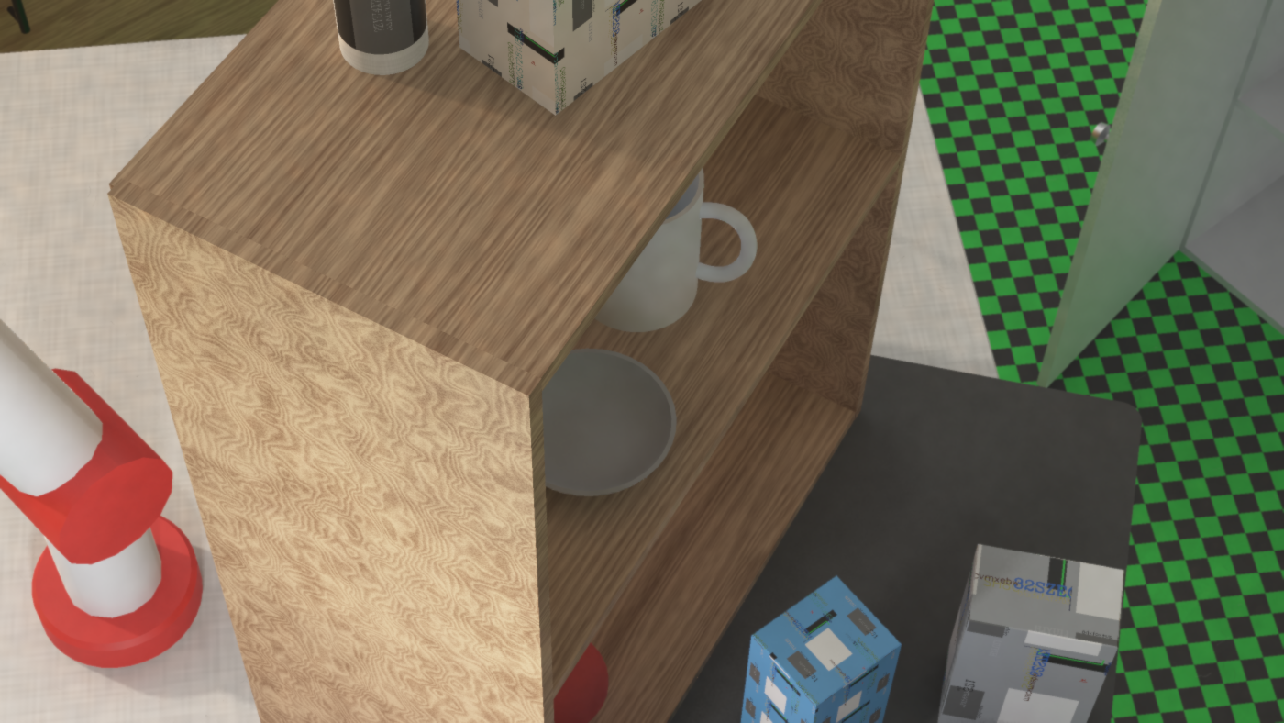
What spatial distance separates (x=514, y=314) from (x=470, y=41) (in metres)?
0.165

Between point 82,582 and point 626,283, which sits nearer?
point 626,283

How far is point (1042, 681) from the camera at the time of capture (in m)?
1.497

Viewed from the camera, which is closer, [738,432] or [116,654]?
[116,654]

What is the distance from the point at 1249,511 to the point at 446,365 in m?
1.920

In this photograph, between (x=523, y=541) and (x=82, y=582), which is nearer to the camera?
(x=523, y=541)

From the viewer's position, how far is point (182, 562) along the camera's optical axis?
1.614 m

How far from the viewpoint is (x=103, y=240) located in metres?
1.834

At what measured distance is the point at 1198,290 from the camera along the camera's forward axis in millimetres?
2901

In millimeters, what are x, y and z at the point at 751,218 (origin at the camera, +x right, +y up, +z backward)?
(73, 96, -1440)

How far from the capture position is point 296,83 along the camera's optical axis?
1.080m

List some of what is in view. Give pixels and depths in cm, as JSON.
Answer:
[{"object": "bowl", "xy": [604, 423], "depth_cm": 133.8}]

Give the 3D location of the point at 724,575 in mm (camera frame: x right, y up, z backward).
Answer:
(63, -164, -1642)

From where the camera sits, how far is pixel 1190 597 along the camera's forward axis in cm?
262.7

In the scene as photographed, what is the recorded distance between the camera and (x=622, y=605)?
1.626 m

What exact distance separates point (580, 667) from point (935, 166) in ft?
2.034

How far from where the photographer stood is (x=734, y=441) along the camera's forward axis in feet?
5.619

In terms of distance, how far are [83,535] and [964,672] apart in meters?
0.615
